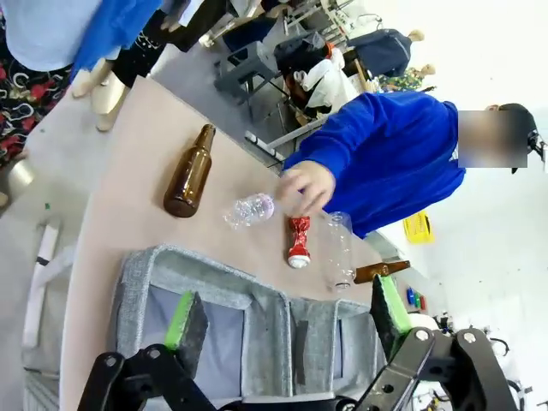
Input: distance camera the spot at (315,47)
[feet] Answer in JSON.
Output: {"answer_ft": 7.9}
Input: Is the spot at (390,191) or the spot at (163,130) the nearer one? Answer in JSON.
Output: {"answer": "spot at (163,130)"}
Input: At what distance from the camera does the spot at (451,34) appear in feet? Answer in JSON.
Output: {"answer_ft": 11.1}
Input: distance camera the spot at (449,267)
[feet] Answer in JSON.
Output: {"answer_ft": 11.2}
Input: Now find how far the spot at (449,267) is from the spot at (390,191). [feet] Answer in JSON.
Output: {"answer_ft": 10.3}
Input: I want the one farther from the camera, the spot at (404,137) or the spot at (273,70). Answer in JSON.
Output: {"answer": "spot at (273,70)"}
Input: What is the direct line distance between the spot at (315,47) and the spot at (404,137) in feet? Answer in JSON.
Output: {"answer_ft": 6.4}
